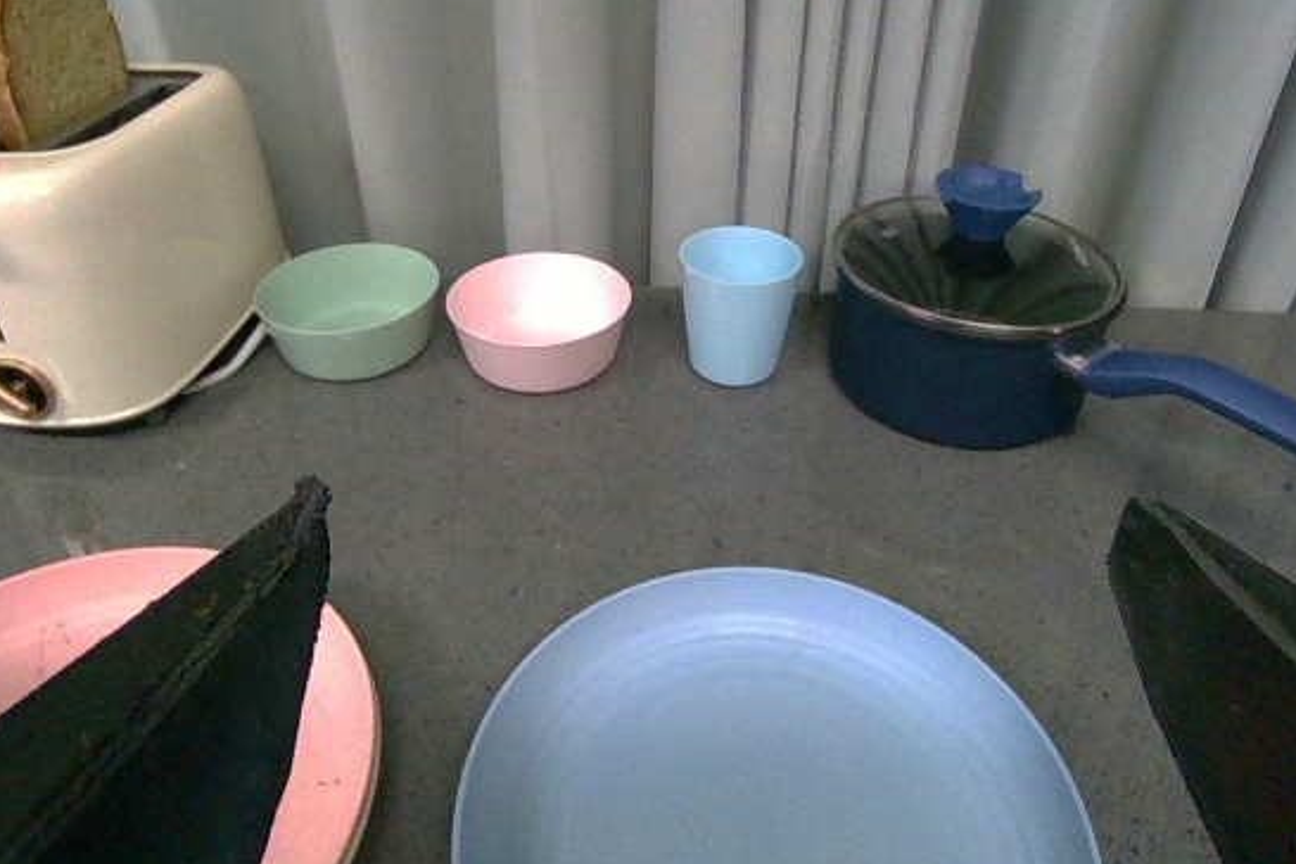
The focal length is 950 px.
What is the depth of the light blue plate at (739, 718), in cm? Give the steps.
Actual size ≈ 20.9 cm
Edges: (485, 719), (1036, 719)
Size in the image = 1036 - 485 = 551 px
Distance = focal length * actual size / size in the image = 950 * 20.9 / 551 = 36.0 cm
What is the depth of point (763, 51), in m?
0.593
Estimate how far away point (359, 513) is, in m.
0.494
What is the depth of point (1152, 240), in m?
0.665
